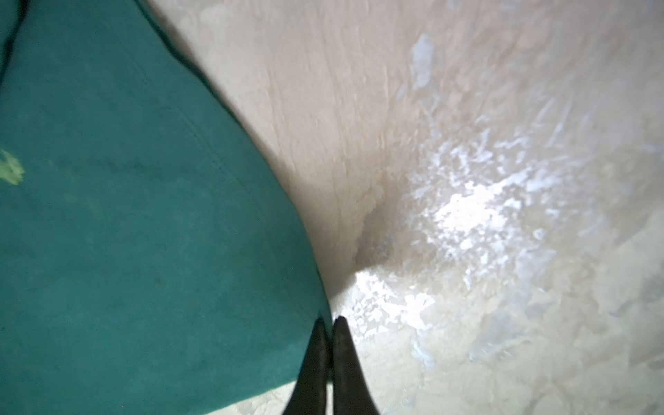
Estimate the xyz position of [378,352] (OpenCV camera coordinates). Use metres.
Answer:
(0.027, 0.074, 0.124)

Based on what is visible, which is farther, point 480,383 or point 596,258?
point 480,383

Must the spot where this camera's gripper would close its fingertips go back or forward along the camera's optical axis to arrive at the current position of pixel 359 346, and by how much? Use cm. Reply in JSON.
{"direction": "forward", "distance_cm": 3.2}

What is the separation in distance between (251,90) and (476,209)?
0.340ft

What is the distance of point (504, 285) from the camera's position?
100 mm

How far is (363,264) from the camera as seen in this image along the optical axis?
0.112m

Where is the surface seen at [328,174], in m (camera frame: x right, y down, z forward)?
(0.000, -0.013, 0.103)

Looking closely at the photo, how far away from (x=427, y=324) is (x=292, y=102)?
0.376 ft

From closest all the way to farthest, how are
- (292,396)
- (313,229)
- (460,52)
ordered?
(292,396) < (460,52) < (313,229)

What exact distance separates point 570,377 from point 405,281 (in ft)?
0.277

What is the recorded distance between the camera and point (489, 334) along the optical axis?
0.108m

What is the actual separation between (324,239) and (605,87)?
0.365 ft

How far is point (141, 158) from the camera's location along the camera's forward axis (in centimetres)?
11.0

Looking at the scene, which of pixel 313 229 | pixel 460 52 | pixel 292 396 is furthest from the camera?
pixel 313 229

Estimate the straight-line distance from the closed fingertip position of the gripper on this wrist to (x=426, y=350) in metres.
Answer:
0.059

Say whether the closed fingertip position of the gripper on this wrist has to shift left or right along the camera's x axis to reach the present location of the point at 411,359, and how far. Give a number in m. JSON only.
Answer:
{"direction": "right", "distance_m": 0.044}

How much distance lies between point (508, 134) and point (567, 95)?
0.063ft

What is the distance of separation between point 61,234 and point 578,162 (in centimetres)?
24.2

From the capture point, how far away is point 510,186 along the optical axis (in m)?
0.089

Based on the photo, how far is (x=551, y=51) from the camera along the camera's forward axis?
0.076 m

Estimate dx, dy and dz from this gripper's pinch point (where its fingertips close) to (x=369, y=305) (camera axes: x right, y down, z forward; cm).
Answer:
(2.2, -0.3, 2.3)

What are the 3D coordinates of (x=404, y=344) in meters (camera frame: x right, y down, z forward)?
(0.039, 0.067, 0.120)

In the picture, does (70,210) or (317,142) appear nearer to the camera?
(317,142)

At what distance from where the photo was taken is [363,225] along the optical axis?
0.348 feet

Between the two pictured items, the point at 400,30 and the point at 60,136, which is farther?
the point at 60,136

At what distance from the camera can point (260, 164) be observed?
107 millimetres

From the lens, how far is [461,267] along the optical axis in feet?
0.335
